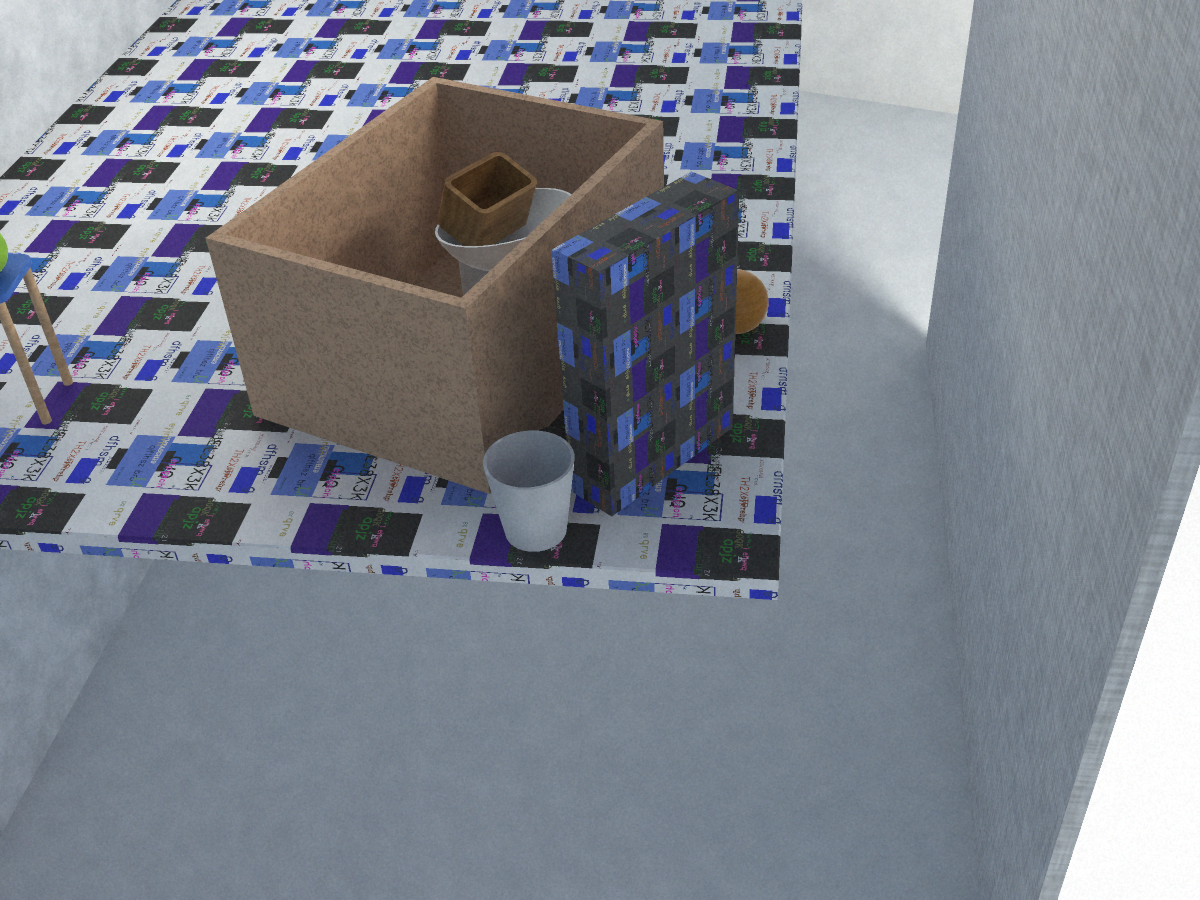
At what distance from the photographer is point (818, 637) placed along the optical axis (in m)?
2.19

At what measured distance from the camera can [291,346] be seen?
1312mm

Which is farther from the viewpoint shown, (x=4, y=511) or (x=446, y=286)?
(x=446, y=286)

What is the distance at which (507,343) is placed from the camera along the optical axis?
124.7 cm

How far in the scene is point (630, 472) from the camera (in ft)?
4.12

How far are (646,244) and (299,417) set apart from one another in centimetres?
46.0

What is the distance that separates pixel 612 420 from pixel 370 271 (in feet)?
1.50

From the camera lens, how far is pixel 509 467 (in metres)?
1.24

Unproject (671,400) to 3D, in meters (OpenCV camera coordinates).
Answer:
(0.068, -0.047, 1.255)

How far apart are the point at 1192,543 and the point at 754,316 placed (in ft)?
4.16

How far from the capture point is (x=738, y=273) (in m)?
1.46

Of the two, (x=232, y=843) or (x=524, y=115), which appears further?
(x=232, y=843)

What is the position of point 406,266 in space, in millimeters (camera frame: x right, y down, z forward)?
(-233, -221, 1577)

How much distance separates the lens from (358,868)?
74.37 inches

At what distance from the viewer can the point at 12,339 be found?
4.427 feet

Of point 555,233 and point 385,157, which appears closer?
point 555,233

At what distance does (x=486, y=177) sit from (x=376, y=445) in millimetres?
330
